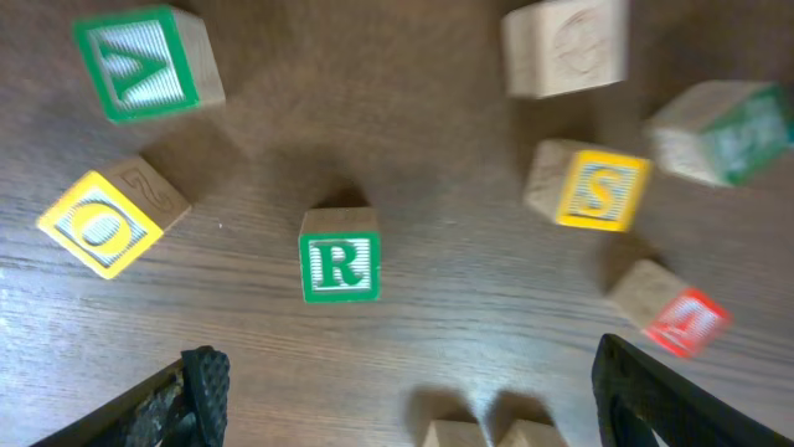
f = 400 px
- gripper-frame offset to the yellow block seen at 94,222: left 105 millimetres, up 11 millimetres, forward 55 millimetres
- distance, fingertips to the wooden letter block seen at 340,236: 68 millimetres
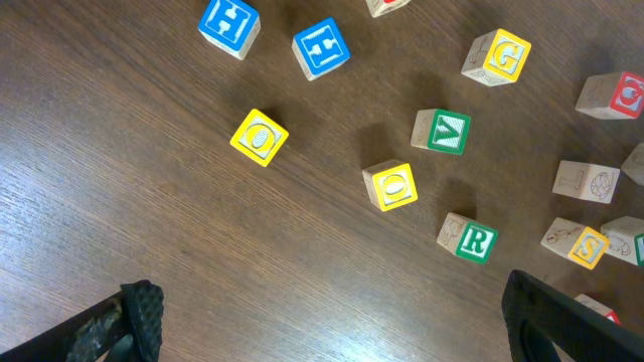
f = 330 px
- gripper-frame offset to the wooden letter block seen at 611,101: right 233 millimetres, up 16 millimetres, forward 192 millimetres
- distance, fingertips to the yellow block seen at 260,136: 154 millimetres
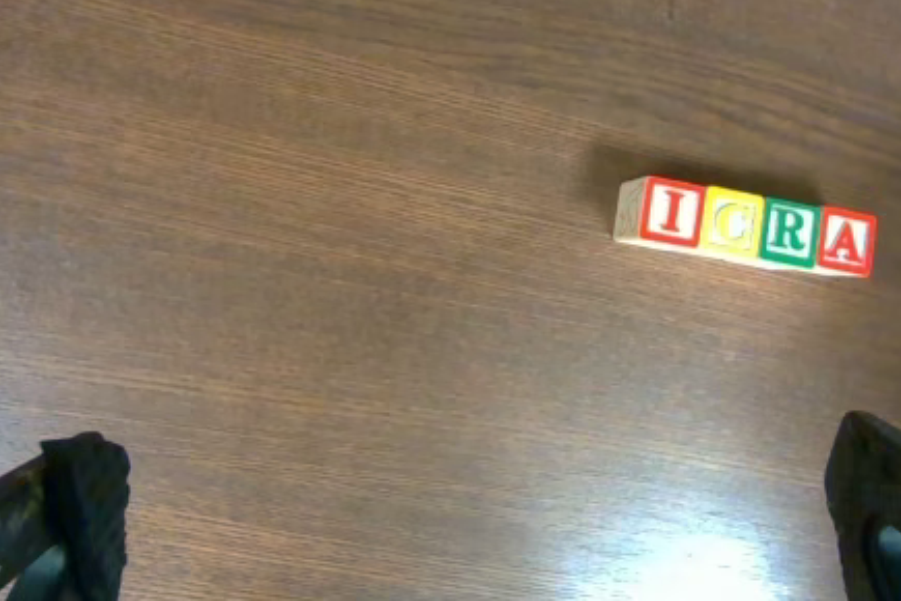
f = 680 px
- distance, fingertips to the yellow block seen at 734,208: 260 millimetres
